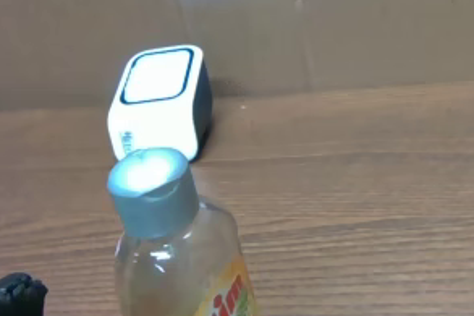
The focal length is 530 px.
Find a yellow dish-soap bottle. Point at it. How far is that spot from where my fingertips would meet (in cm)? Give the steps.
Where the fingertips would meet: pixel (316, 304), depth ≈ 9.5 cm
Yellow dish-soap bottle: pixel (190, 313), depth ≈ 21.4 cm
Ahead = object depth - fingertip depth = 21.4 - 9.5 = 11.9 cm
Right of the fingertips ≈ -5.2 cm
Down from the fingertips ≈ 4.8 cm
Straight-line distance = √(ahead² + right² + down²) = √(11.9² + (-5.2)² + 4.8²) = 13.8 cm
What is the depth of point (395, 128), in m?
0.538
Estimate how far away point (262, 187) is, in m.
0.477
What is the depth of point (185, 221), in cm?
21.3
